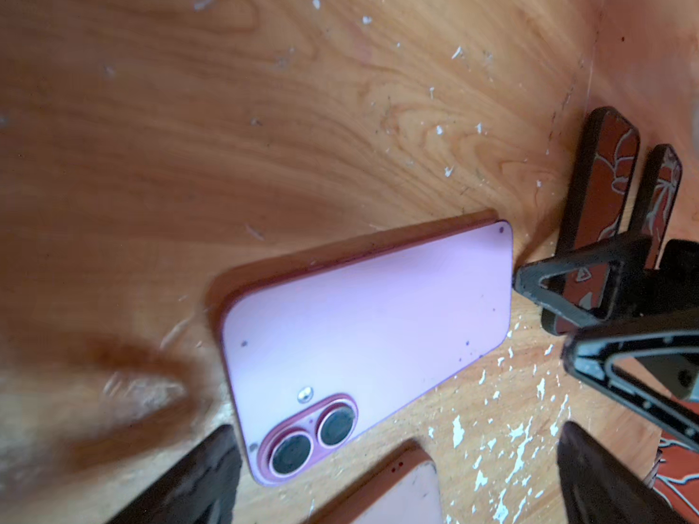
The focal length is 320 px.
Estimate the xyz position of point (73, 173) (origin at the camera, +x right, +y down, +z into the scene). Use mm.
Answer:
(-64, -20, 86)

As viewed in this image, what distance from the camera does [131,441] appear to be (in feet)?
0.339

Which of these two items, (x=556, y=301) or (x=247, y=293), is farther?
(x=556, y=301)

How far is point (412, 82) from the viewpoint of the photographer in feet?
0.409

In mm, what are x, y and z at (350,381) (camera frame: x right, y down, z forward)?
(2, 45, 130)

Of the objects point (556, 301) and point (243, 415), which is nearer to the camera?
point (243, 415)

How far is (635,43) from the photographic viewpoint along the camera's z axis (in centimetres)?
21.0

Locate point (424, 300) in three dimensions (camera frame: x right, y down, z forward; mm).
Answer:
(35, 16, 142)

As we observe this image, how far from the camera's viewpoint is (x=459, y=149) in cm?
14.4

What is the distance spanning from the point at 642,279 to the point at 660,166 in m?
0.164

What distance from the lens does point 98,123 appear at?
8.6 centimetres

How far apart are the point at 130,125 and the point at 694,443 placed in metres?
0.201

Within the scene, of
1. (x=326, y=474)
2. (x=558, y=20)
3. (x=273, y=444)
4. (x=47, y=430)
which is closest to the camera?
(x=47, y=430)

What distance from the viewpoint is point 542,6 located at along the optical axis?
0.504 ft

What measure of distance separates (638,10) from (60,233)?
0.347 metres

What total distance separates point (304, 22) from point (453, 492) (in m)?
0.239

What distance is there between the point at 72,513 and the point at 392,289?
0.111 metres

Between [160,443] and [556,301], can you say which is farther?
[556,301]

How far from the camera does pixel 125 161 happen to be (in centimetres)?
9.0

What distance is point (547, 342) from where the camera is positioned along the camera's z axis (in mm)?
224

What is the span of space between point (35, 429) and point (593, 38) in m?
0.302

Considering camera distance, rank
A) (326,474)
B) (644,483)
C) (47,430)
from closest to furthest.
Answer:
1. (644,483)
2. (47,430)
3. (326,474)

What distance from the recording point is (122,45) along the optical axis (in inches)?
3.35
